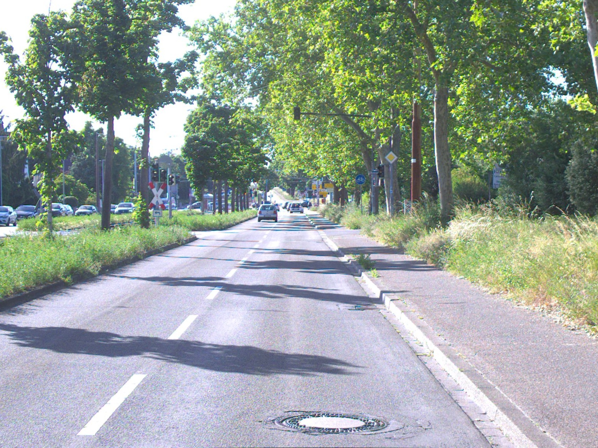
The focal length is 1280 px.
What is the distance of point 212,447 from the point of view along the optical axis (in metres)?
7.97

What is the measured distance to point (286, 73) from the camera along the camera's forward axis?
57.3 metres

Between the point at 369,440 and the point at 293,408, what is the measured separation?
1408 mm

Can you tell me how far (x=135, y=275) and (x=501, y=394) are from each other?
56.7 ft

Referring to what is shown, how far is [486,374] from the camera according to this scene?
11.0 metres

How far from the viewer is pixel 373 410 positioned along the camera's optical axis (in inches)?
376

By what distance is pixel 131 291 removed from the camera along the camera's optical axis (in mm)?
21575

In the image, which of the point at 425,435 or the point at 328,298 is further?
the point at 328,298

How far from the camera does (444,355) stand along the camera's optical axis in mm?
12918

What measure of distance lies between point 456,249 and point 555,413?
18.6 m

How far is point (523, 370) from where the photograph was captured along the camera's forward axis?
438 inches

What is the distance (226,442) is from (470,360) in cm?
435

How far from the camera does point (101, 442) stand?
8160 millimetres

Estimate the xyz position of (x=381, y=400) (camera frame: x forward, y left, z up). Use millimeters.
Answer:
(10169, -655, -1391)

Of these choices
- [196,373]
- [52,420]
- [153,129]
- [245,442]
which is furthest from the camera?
[153,129]

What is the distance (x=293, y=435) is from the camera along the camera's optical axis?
8.35m

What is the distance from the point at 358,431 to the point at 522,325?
22.0 ft

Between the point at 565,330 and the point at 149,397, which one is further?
the point at 565,330

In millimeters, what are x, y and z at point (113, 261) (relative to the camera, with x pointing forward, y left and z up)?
(28163, 4064, -831)

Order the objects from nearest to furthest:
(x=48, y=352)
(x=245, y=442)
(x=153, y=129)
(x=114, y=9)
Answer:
1. (x=245, y=442)
2. (x=48, y=352)
3. (x=114, y=9)
4. (x=153, y=129)

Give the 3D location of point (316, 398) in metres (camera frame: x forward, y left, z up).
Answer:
(10.11, -0.14, -1.37)

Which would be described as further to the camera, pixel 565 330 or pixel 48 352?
pixel 565 330

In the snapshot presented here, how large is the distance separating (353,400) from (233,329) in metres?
5.63
